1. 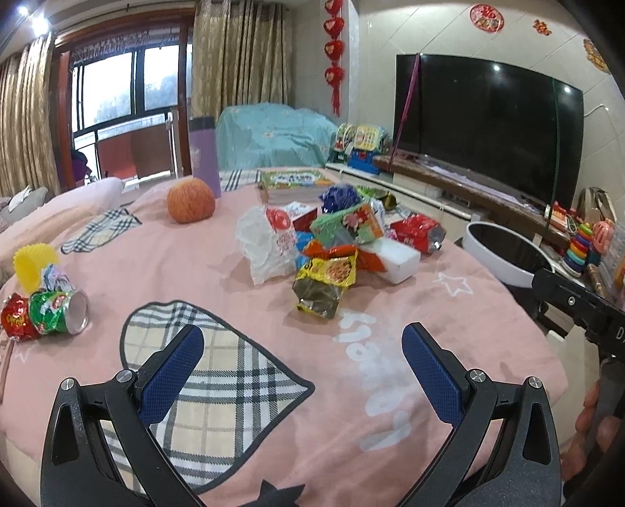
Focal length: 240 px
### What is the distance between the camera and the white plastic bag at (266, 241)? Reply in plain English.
10.4 inches or so.

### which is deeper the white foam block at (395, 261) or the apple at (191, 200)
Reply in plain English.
Probably the apple.

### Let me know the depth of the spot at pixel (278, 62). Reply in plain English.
79.5 inches, roughly.

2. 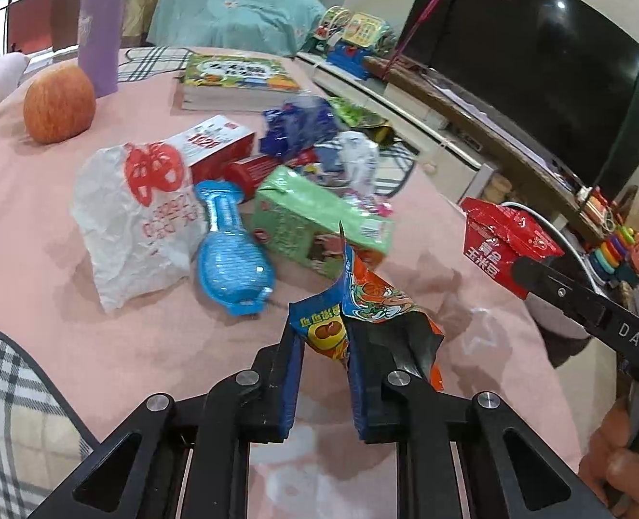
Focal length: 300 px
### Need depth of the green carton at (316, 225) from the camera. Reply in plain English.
Approximately 6.8 inches.

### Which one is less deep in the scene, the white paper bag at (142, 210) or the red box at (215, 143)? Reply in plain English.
The white paper bag is nearer the lens.

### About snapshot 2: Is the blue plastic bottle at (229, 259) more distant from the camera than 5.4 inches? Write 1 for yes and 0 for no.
1

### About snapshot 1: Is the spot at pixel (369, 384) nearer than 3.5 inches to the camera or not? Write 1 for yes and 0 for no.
0

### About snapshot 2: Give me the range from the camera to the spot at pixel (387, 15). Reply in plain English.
The depth is 49.0 inches.

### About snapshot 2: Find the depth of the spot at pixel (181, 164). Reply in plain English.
That's 6.2 inches.

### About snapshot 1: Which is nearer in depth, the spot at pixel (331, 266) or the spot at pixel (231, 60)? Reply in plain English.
The spot at pixel (331, 266), I think.

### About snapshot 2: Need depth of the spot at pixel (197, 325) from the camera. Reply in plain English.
Maybe 6.0 inches.

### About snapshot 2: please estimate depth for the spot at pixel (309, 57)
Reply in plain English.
The camera is 53.5 inches from the spot at pixel (309, 57).

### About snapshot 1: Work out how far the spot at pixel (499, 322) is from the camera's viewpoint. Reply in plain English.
8.0 inches, roughly.

